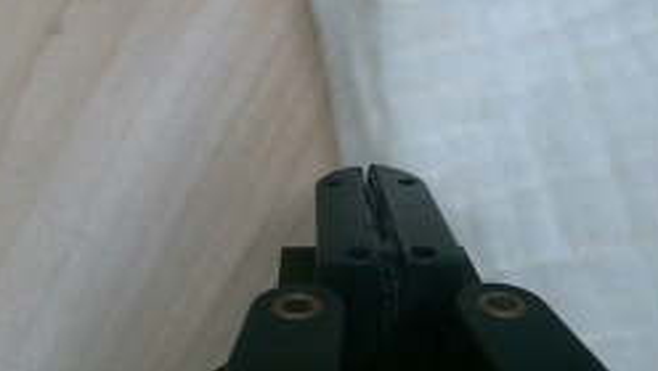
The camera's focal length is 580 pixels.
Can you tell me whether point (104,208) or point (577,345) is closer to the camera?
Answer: point (577,345)
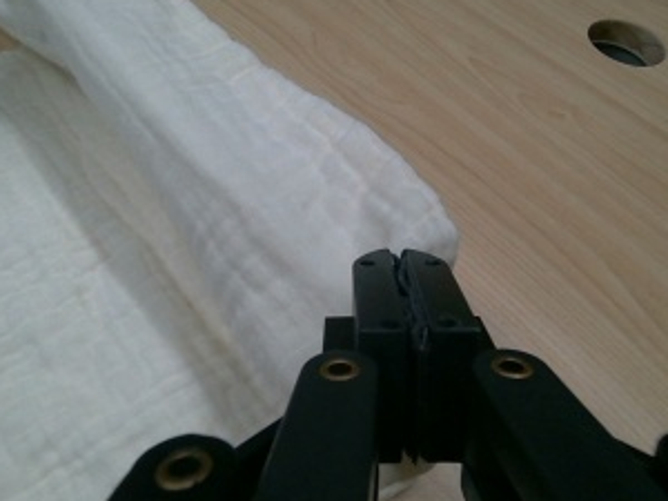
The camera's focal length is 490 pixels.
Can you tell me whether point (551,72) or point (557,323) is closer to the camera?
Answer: point (557,323)
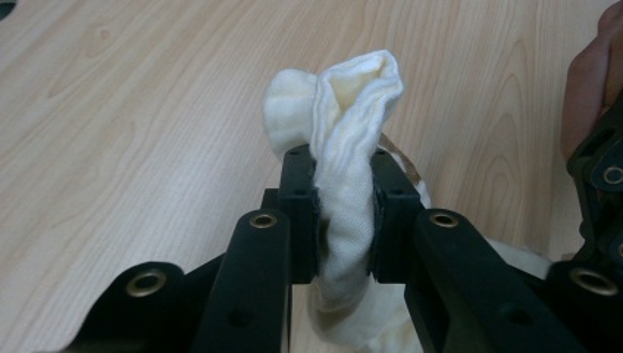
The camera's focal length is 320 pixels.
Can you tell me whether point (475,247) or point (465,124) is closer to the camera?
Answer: point (475,247)
